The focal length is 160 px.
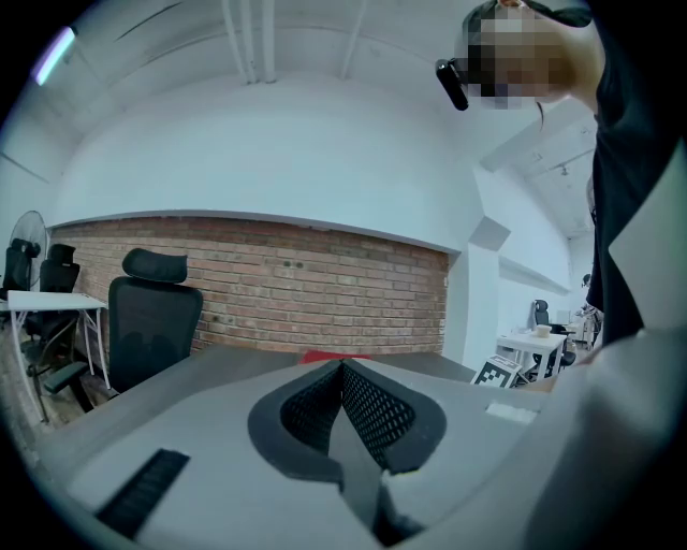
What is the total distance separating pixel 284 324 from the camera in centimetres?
88.1

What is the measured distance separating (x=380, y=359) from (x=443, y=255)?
3.068ft

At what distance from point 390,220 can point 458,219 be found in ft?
2.03

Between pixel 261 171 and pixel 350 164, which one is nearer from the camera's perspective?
pixel 261 171

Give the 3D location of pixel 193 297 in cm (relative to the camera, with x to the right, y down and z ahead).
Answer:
(-74.4, 11.2, 63.4)

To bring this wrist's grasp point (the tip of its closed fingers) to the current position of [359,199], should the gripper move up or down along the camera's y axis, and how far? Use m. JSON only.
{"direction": "up", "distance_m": 0.496}

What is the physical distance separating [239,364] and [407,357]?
32.19 inches

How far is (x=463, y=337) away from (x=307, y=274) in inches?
44.32

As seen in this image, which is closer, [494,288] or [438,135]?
[494,288]

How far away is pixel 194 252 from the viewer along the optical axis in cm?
80.1

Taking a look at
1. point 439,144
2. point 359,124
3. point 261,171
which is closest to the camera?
point 261,171

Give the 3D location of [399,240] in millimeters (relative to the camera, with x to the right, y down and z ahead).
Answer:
(356, -219, 985)

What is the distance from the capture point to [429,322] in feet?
3.54

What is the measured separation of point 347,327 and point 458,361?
841mm

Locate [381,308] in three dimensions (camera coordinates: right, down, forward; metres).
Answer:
(0.243, 0.220, 1.011)

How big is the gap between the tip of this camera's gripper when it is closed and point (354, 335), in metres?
0.91

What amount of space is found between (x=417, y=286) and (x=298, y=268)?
31.61 inches

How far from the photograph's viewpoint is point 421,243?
1.00 meters

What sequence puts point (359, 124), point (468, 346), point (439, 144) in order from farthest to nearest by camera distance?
point (439, 144) → point (359, 124) → point (468, 346)

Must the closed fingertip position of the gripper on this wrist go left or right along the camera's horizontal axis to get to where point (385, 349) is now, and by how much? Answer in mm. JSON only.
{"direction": "right", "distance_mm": 269}

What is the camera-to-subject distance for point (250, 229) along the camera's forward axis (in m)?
0.89

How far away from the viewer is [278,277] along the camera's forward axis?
2.957ft

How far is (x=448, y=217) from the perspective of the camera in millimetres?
1035

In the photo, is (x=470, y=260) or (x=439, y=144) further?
(x=439, y=144)

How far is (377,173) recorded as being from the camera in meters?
0.95

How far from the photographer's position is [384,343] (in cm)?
99.3

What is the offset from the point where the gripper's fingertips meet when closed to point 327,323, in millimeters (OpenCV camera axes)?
(-101, 238, 822)
